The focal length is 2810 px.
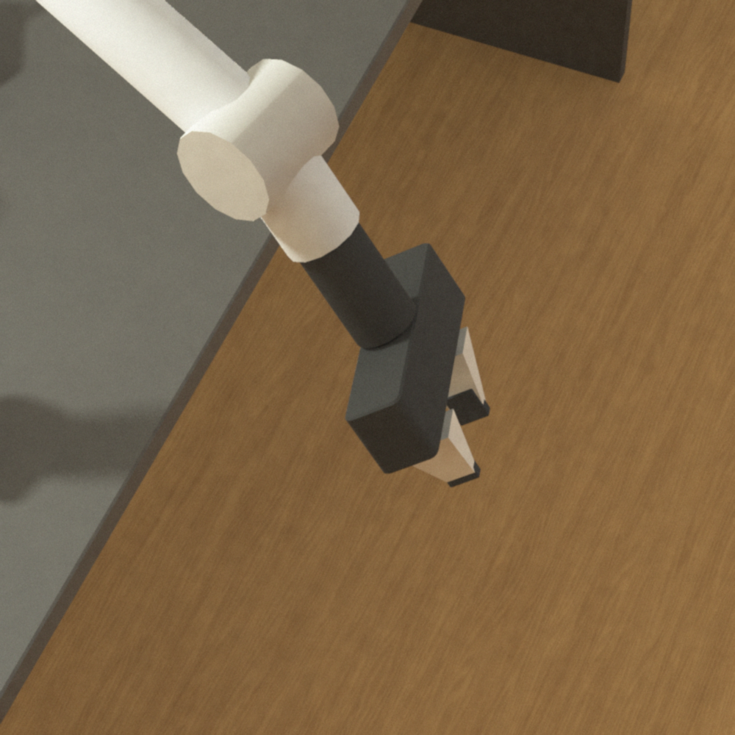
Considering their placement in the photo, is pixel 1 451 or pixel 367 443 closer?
pixel 367 443

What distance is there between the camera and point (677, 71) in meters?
3.370

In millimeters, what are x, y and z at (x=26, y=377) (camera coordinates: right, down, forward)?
(-260, 8, 2145)

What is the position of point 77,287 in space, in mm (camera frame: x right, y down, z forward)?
(-227, -63, 2202)

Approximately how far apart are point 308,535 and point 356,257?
1389 millimetres

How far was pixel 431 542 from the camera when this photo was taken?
2.931 meters

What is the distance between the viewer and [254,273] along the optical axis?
7.304 ft

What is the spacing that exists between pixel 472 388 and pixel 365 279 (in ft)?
0.417

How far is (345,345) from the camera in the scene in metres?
3.098

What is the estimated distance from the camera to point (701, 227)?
3.211 meters

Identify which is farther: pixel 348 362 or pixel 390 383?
pixel 348 362

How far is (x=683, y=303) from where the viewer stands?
313.9cm

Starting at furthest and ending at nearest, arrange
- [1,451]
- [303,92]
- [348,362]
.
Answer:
[348,362], [1,451], [303,92]

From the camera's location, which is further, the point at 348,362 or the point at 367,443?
the point at 348,362

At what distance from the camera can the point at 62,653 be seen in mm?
2841

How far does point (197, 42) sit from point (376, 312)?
0.602 ft

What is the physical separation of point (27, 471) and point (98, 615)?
2.634 feet

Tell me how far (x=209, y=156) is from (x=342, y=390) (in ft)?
5.067

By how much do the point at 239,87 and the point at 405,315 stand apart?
0.167m

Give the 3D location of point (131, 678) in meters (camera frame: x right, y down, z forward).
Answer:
(-0.237, 0.313, 2.823)

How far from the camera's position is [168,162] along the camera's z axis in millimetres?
2288

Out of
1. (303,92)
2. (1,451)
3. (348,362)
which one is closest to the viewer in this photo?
(303,92)

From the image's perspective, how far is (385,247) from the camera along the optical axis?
10.467 ft
